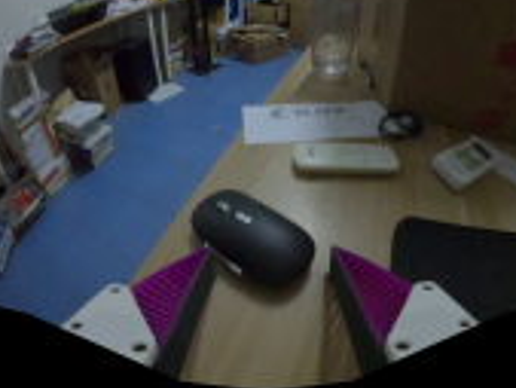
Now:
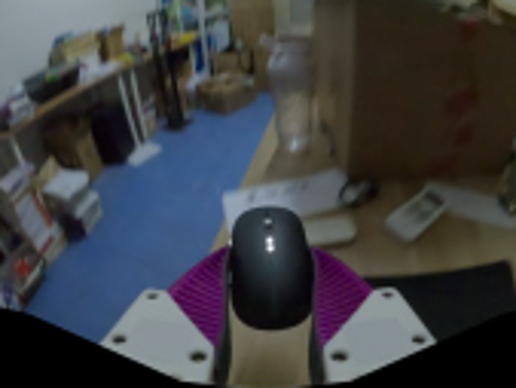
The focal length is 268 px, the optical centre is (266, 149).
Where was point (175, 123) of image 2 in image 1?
[202, 67]
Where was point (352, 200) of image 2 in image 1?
[395, 131]
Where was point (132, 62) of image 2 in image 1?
[165, 0]
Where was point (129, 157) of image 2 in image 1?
[150, 95]
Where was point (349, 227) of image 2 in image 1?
[392, 158]
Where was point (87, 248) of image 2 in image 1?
[92, 182]
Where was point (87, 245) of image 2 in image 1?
[93, 179]
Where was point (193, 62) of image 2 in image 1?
[227, 10]
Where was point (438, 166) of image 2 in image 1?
[484, 120]
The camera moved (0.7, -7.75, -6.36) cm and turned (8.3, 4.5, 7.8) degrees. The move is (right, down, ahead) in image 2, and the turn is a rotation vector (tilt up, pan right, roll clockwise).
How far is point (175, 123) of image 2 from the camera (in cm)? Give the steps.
Match in image 1: (202, 67)
Lens distortion: small
With the camera's turn undone = (202, 67) rotated by (-8.3, -4.5, -7.8) degrees = (174, 117)
Disparity in y = 117 − 123 = -6 px, too small to triangulate
Estimated depth ≈ 248.6 cm
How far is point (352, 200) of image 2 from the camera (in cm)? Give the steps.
Match in image 1: (395, 131)
Lens distortion: too large to triangulate
Estimated depth ≈ 41.0 cm
